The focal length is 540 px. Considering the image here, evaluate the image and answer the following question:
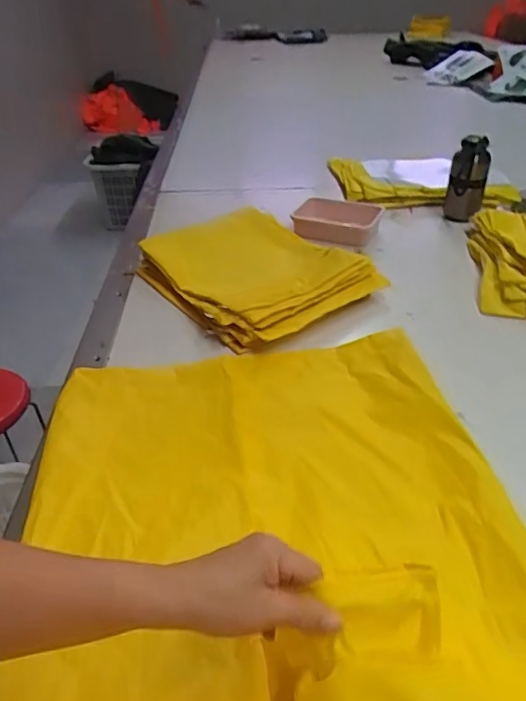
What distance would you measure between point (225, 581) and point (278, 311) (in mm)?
505

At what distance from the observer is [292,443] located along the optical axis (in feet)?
2.115

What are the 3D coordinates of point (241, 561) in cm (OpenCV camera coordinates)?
(-1.4, 14.3, 36.8)

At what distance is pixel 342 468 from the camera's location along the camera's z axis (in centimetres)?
61.2

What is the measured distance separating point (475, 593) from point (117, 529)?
350 mm

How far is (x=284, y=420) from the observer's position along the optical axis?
2.206 feet

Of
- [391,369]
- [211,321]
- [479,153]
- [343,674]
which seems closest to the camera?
[343,674]

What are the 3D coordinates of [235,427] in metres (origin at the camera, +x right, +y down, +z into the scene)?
(-0.033, 0.093, 0.656)

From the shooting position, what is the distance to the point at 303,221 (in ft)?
3.611

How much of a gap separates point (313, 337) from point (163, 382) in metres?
0.242

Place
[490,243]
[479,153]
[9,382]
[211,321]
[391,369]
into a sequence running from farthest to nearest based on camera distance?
[9,382]
[479,153]
[490,243]
[211,321]
[391,369]

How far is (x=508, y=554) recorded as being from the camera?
50.4 centimetres

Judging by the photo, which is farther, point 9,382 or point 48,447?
point 9,382

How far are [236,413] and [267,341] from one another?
0.156m

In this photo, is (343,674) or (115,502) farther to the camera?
(115,502)

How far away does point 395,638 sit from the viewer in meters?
0.371

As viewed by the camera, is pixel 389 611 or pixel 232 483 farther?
pixel 232 483

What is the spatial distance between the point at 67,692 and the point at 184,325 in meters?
0.566

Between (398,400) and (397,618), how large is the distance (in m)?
0.340

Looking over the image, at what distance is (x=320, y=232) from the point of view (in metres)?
1.118

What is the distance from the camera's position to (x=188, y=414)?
0.682 metres

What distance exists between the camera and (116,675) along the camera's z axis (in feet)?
1.381

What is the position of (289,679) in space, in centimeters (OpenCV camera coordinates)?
(2.1, 25.9, 42.7)
